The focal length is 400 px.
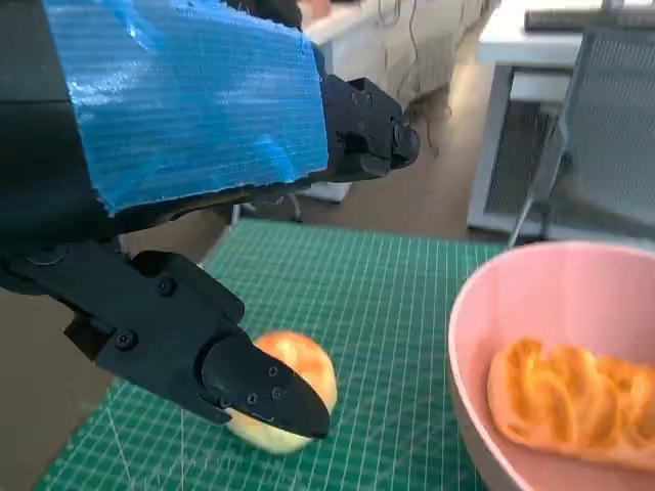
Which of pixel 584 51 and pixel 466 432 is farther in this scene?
pixel 584 51

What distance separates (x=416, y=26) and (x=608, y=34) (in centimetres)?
167.6

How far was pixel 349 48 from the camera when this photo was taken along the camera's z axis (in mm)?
1688

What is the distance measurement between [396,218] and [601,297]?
1459mm

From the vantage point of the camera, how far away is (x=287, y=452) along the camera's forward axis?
9.92 inches

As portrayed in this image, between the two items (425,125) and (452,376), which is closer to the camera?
(452,376)

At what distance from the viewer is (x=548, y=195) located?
3.520 feet

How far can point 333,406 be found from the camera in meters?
0.263

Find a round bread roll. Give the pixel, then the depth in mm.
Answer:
(314, 366), 260 mm

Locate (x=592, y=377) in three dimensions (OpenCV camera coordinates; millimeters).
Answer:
(138, 68, 207)

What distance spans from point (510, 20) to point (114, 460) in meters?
1.297

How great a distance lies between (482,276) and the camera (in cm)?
23.8

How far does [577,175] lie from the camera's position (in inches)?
37.06

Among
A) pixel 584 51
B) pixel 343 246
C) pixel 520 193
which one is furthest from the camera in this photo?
pixel 520 193

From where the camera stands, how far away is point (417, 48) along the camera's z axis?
91.44 inches

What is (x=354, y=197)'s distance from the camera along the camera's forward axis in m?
1.854

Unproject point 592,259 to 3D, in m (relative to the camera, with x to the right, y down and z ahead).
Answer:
(0.176, 0.007, 0.264)

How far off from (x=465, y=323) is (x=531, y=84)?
983 millimetres
